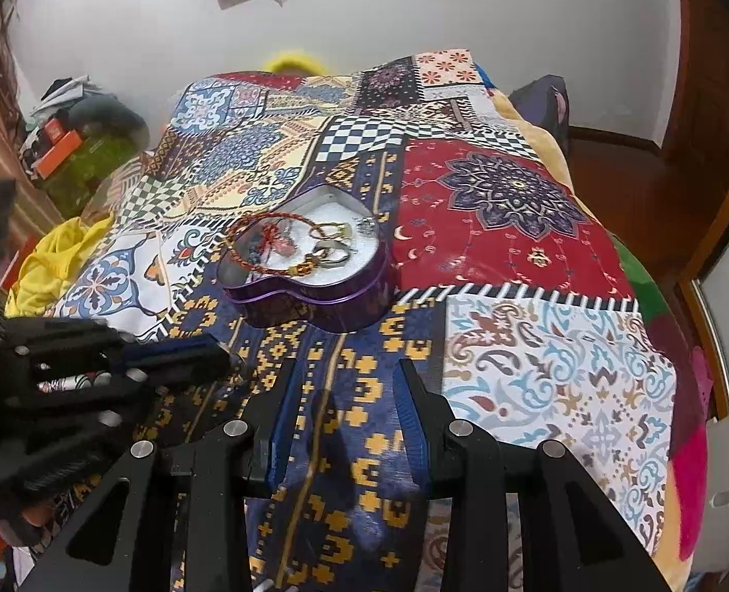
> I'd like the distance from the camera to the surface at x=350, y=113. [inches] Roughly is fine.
Measured from the camera, the surface at x=350, y=113 is 20in away.
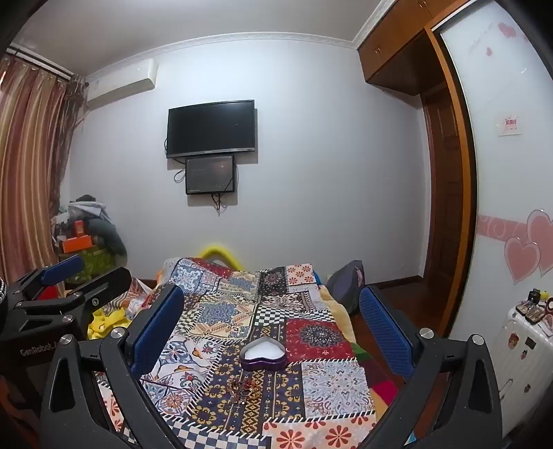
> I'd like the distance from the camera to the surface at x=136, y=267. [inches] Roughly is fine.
Measured from the camera, the surface at x=136, y=267 is 68in away.
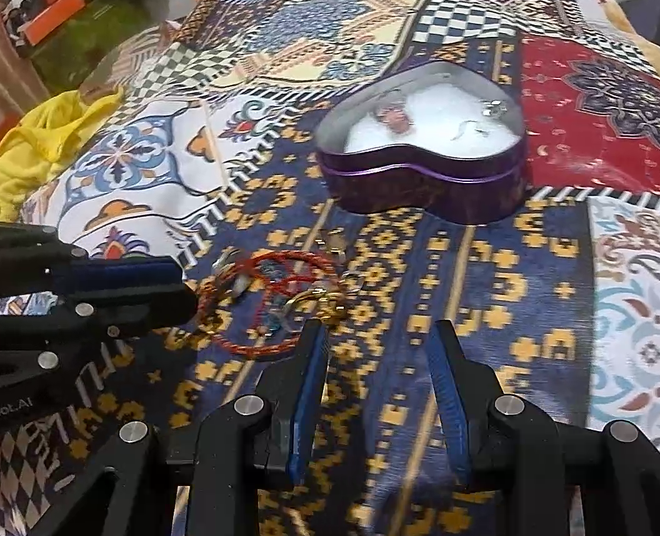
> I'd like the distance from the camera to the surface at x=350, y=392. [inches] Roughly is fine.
Measured from the camera, the surface at x=350, y=392 is 5in away.
